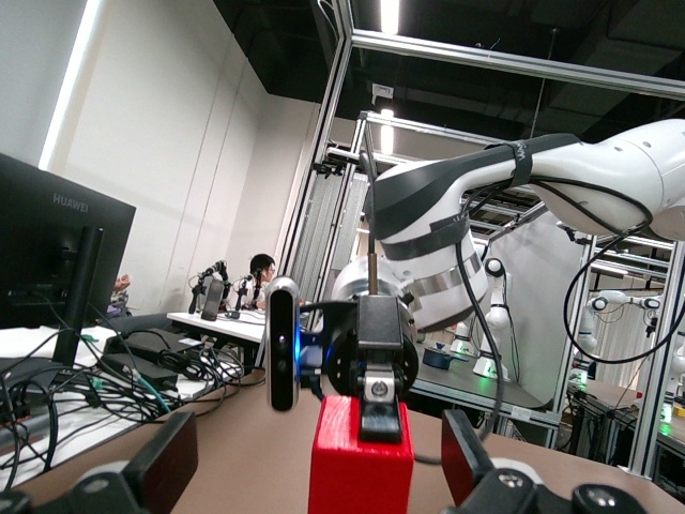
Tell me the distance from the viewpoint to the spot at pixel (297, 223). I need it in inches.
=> Somewhere near 54.7 in.
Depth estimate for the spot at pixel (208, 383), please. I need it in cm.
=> 110.3 cm or so.
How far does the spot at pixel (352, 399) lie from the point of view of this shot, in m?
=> 0.259 m, roughly.
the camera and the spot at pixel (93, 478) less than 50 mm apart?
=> No
